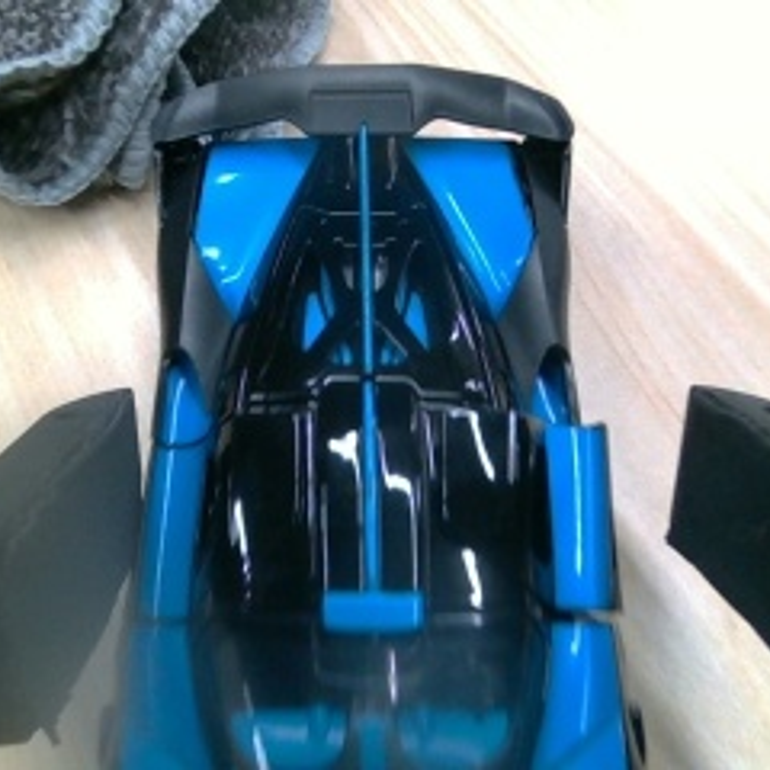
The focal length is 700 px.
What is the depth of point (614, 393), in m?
0.129
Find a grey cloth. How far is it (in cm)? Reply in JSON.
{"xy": [43, 75], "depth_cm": 12.9}
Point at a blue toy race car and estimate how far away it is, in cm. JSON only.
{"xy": [373, 630], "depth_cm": 7.3}
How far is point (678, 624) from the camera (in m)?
0.112
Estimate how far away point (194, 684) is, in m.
0.075
